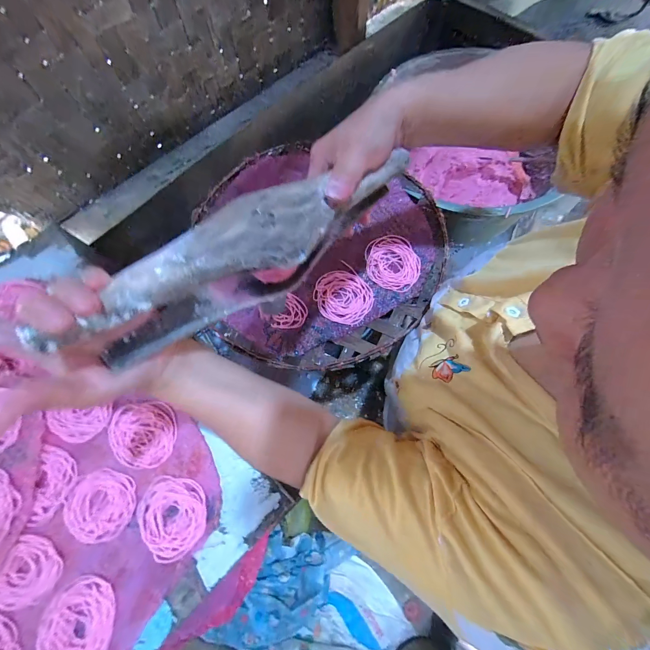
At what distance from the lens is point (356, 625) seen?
1.040 metres

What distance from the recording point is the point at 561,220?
64.4 centimetres

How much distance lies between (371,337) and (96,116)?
0.631 meters

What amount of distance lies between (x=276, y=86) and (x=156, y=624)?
0.972m

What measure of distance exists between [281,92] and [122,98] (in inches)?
13.94

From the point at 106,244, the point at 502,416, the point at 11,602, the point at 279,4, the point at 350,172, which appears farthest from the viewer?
the point at 279,4

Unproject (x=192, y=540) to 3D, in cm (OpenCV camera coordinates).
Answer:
(-13.9, 22.8, 30.9)

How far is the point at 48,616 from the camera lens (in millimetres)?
294

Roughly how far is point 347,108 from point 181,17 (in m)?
0.388

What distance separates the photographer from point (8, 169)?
51.5 centimetres

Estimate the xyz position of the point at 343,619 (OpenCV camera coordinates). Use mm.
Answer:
(71, 1073, 1053)

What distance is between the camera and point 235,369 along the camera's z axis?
28.4cm

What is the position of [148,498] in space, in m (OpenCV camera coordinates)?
(-0.193, 0.191, 0.323)

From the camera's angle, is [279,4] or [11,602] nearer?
[11,602]

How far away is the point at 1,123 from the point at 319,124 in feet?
2.057

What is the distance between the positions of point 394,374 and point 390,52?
0.752 meters

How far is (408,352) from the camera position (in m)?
0.359

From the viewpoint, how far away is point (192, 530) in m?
0.311

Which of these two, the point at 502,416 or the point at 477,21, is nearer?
the point at 502,416

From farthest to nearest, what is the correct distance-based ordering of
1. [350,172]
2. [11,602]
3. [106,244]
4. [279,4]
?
[279,4] > [106,244] > [11,602] > [350,172]

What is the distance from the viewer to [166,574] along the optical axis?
11.79 inches

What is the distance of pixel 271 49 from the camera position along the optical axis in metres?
0.662

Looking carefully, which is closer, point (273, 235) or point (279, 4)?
point (273, 235)
